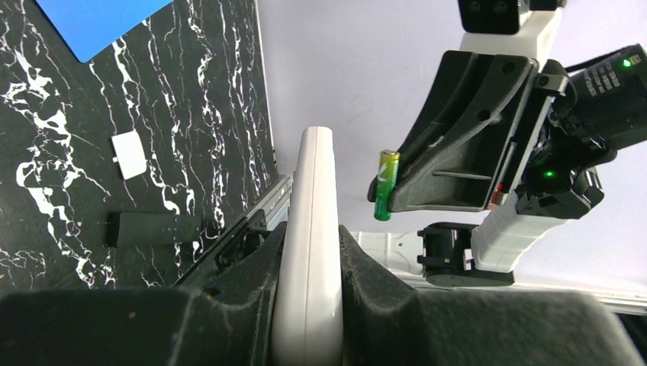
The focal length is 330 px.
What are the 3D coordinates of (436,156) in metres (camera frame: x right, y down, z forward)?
(0.071, -0.018, 0.195)

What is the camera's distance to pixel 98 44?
0.327m

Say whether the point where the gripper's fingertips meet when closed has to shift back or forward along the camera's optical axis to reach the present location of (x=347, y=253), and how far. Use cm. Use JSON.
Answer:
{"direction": "back", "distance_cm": 4.6}

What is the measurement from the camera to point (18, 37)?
0.855 feet

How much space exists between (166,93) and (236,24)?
0.256 metres

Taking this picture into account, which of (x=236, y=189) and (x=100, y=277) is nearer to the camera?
(x=100, y=277)

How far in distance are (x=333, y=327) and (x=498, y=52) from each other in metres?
0.224

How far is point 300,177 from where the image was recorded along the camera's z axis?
12.7 centimetres

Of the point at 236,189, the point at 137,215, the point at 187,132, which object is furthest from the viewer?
the point at 236,189

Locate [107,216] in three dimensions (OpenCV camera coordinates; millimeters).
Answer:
(-222, 32, 346)

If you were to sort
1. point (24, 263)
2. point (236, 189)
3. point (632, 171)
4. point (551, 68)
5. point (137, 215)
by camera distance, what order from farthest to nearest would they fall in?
point (632, 171) > point (236, 189) > point (137, 215) > point (24, 263) > point (551, 68)

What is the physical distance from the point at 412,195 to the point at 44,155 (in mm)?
307

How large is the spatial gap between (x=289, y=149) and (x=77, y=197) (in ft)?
1.918

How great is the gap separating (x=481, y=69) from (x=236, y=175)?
1.594ft

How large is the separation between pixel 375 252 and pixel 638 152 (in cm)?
60.5

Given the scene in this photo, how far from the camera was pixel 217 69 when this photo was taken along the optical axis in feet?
1.797

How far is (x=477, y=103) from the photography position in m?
0.203

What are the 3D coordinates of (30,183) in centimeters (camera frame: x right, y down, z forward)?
(-23.9, -0.2, 27.1)

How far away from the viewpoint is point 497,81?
200 millimetres

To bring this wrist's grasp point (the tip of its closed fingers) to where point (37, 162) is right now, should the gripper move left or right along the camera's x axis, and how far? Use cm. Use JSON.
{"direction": "left", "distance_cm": 23.5}

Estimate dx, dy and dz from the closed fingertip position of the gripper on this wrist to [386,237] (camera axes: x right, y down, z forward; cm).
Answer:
(11.9, 6.9, 40.9)

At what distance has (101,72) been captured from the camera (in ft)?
1.096

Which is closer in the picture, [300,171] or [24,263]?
[300,171]

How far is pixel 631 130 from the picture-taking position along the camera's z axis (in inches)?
9.40

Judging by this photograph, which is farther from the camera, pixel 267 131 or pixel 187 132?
pixel 267 131

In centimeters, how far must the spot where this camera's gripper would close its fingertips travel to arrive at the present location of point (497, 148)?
14.1

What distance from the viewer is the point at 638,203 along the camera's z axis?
0.708m
